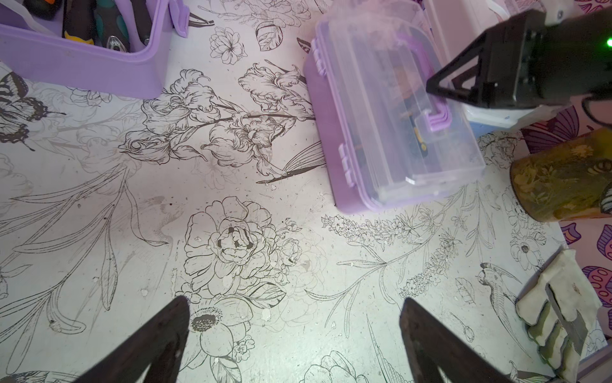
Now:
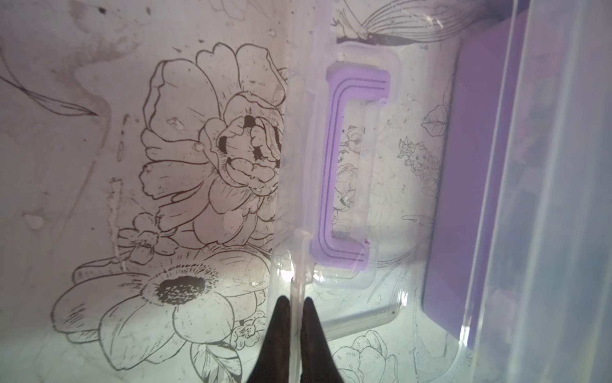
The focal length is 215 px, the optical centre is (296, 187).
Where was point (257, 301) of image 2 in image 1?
[245, 328]
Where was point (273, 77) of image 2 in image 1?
[240, 206]
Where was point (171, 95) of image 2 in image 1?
[196, 228]
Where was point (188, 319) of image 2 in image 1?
[208, 340]
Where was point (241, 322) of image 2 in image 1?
[237, 342]
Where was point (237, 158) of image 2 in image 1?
[227, 248]
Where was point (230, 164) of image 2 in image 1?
[223, 252]
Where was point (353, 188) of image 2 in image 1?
[296, 251]
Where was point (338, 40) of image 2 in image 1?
[270, 181]
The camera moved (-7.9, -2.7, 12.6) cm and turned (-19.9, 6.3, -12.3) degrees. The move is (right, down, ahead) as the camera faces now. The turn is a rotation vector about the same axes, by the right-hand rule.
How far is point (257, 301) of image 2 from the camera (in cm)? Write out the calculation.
In image 1: (245, 328)
Lens distortion: small, but non-square pixels can throw off triangulation
Depth by eye: about 13.6 cm
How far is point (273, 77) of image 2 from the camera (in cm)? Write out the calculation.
In image 1: (240, 206)
Lens distortion: small, but non-square pixels can throw off triangulation
Depth by eye: about 12.6 cm
